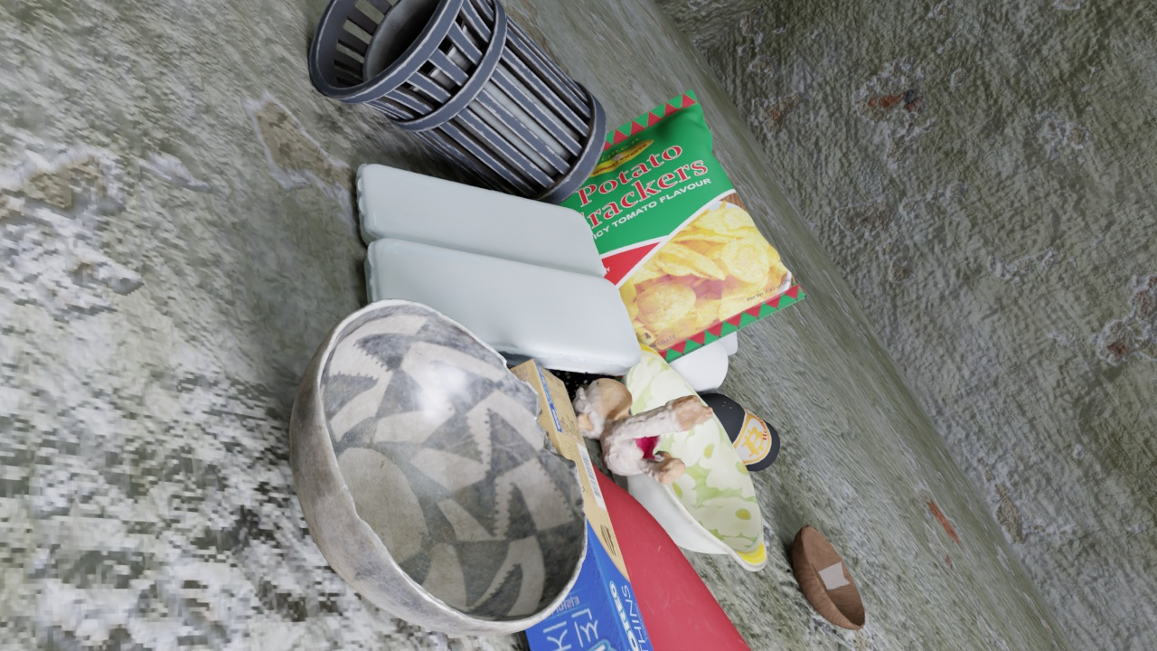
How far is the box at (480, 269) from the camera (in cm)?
62.7
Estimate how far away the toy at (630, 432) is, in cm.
60.6
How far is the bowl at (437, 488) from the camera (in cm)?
42.8
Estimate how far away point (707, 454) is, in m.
0.690
